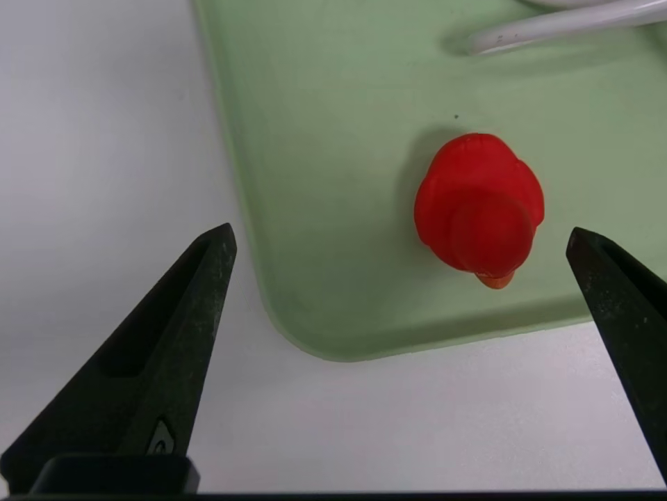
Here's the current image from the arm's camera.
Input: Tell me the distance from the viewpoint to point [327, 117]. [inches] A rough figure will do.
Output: 7 in.
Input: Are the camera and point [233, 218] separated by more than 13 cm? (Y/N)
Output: Y.
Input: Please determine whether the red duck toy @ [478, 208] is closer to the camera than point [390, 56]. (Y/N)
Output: Y.
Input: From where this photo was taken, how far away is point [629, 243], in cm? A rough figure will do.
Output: 17 cm.
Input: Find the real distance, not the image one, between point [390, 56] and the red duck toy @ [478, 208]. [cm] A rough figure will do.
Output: 7 cm.
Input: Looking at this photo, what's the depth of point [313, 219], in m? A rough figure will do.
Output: 0.18 m.
